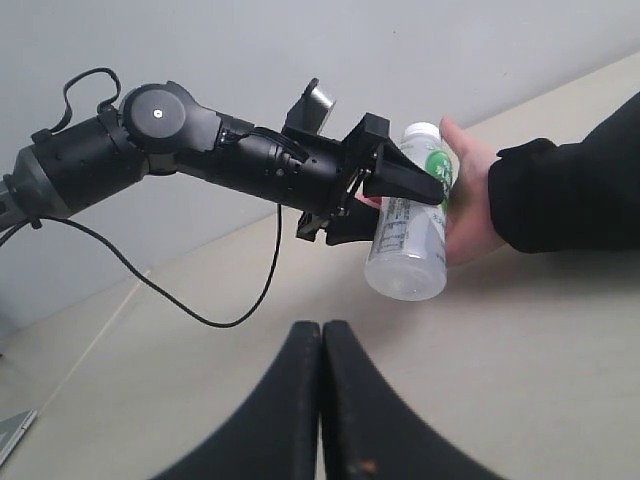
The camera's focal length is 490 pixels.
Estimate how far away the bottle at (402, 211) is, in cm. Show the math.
Actual size ≈ 5.2 cm
Opposite edges: (380, 210), (445, 213)
Size in pixels = sqrt((445 - 380)^2 + (213 - 210)^2) = 65 px
Distance from the camera = focal length * actual size / size in pixels = 490 * 5.2 / 65 = 39.2 cm
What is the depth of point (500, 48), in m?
0.617
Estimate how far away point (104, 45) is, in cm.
75.5
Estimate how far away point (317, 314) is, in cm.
56.8
